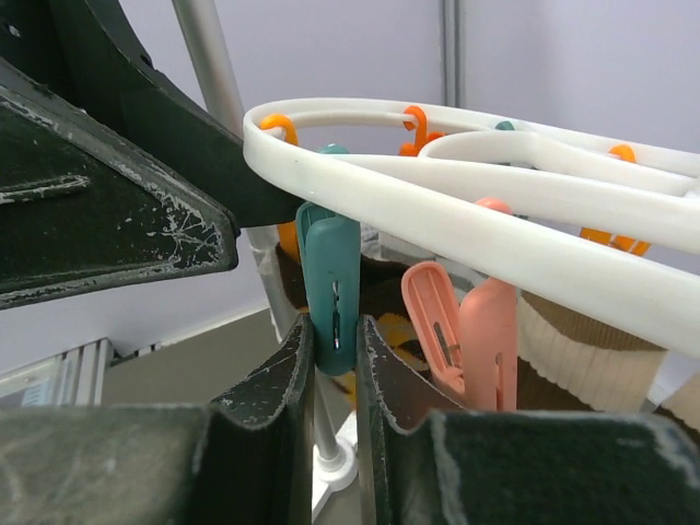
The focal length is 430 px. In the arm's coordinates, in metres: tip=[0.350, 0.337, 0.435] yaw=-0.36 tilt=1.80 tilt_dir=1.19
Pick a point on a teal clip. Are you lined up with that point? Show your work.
Teal clip: at (329, 235)
Spot straight below the gripper: (338, 322)
Offset right in the image ≈ 0.004 m
Offset up in the image ≈ -0.010 m (as if seen from straight overhead; perspective puts the point's pixel above the landing spot)
Image right, in the arm's axes = (cos(yaw), sin(yaw)) = (cos(-0.36), sin(-0.36)) = (0.936, -0.352)
Image up, in the arm's axes = (-sin(yaw), cos(yaw)) = (0.352, 0.936)
Move = offset right × image right + offset up × image up = 0.004 × (0.936, -0.352) + (-0.010) × (0.352, 0.936) = (0.000, -0.011) m
New position = tip + move = (0.350, 0.337) + (0.000, -0.011) = (0.350, 0.326) m
Distance to move = √(0.000² + (-0.011)²) = 0.011 m
Lined up (within 0.02 m)? 0.011 < 0.02, so yes
